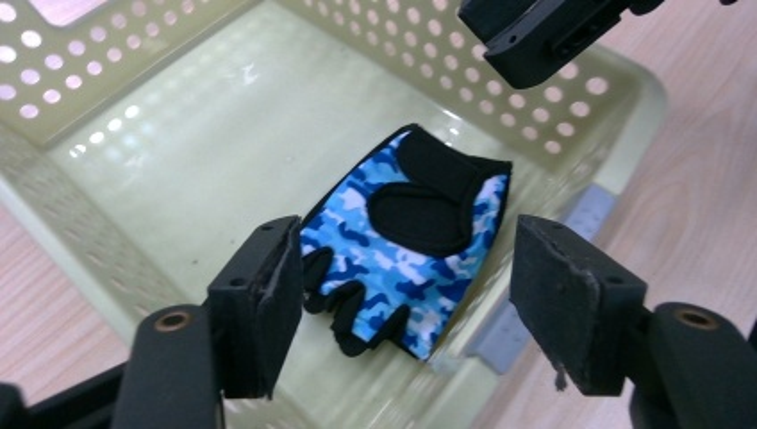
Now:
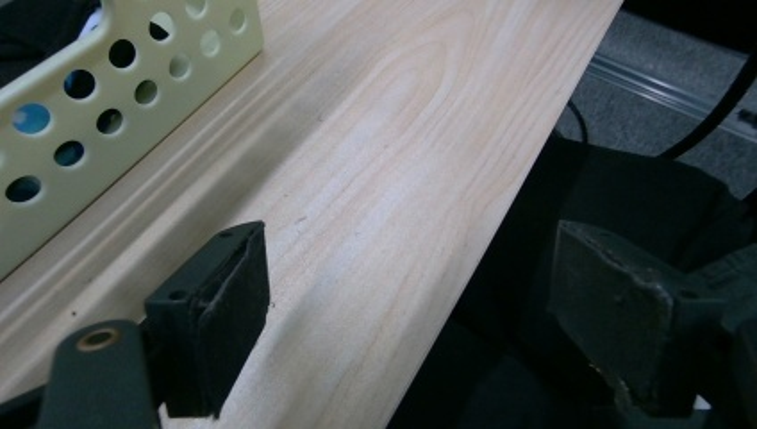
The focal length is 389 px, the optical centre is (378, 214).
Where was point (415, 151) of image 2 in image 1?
[675, 279]
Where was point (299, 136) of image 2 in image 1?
hidden
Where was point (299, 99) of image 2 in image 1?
hidden
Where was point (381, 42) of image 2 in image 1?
[636, 180]
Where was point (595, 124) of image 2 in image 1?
hidden
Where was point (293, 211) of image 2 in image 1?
hidden
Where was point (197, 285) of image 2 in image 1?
on the gripper
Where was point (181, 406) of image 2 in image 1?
on the gripper
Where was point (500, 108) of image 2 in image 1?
[735, 247]
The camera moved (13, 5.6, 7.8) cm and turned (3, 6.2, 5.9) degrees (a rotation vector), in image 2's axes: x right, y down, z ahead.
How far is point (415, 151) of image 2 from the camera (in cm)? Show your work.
Same point in image 1: (675, 279)
Lens distortion: small
Without the rotation = (675, 279) rotated by (-3, -6.2, -5.9) degrees = (621, 268)
Disparity in x = 621 − 415 = 206 px
Pixels from centre = 621 − 378 = 243 px
Depth = (focal length × move right − pixels from centre × move ahead) / disparity = (389 × 13 − 243 × 7.8) / 206 = (5057 − 1895.4) / 206 = 3161.6 / 206 = 15.3 cm
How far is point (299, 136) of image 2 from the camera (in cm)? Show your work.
Same point in image 1: hidden, so can't triangulate
Estimated depth ≈ 15.0 cm
